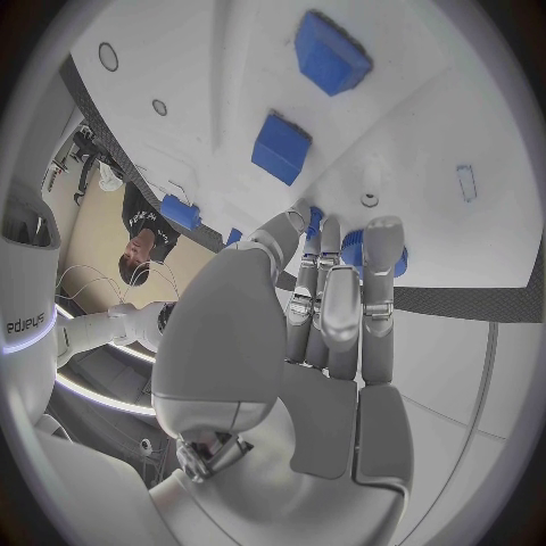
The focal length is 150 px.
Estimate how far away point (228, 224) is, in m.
0.197
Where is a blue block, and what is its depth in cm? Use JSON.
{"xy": [279, 148], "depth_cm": 5.4}
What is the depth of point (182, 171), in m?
0.123
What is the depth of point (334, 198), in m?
0.093
